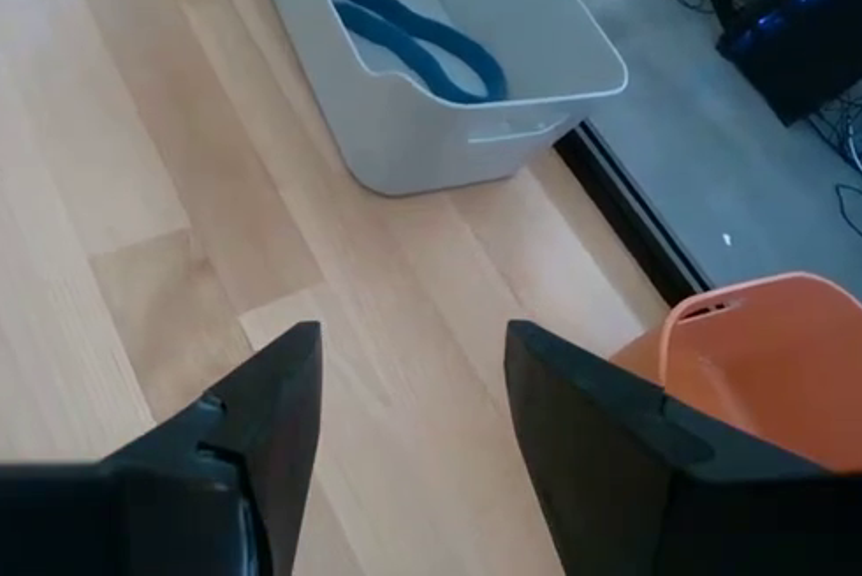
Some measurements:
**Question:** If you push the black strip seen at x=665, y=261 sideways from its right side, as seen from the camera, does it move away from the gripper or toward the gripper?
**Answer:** Toward the gripper.

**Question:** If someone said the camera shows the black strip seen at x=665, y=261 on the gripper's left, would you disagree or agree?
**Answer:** Disagree.

